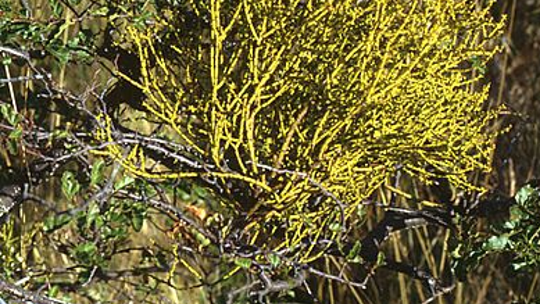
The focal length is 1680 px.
Query: For this image, determine the depth of the clump of yellow growth.
Result: 5.4 feet.
